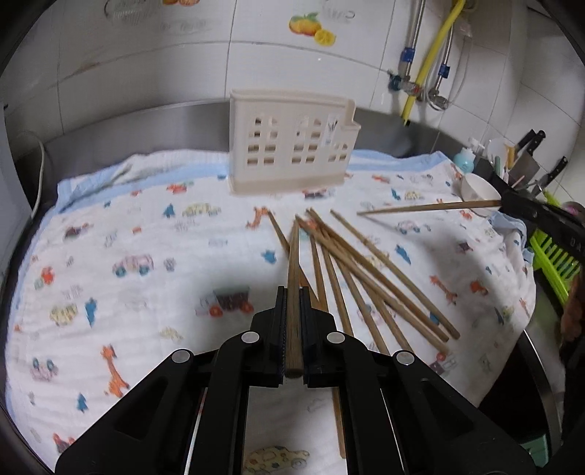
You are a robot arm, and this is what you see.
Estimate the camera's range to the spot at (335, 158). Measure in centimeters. Approx. 32.9 centimeters
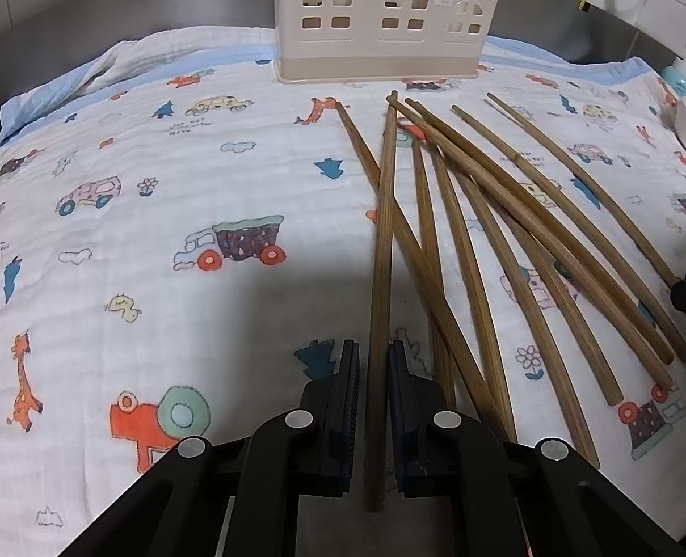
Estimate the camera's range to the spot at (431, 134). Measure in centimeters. Approx. 20.7 centimeters
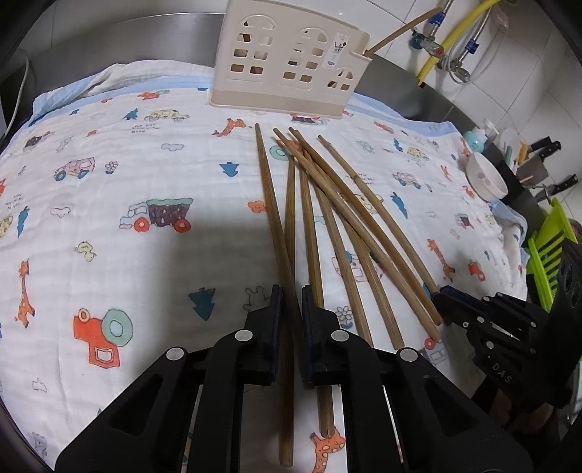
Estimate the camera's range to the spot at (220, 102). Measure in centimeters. Approx. 22.3 centimeters
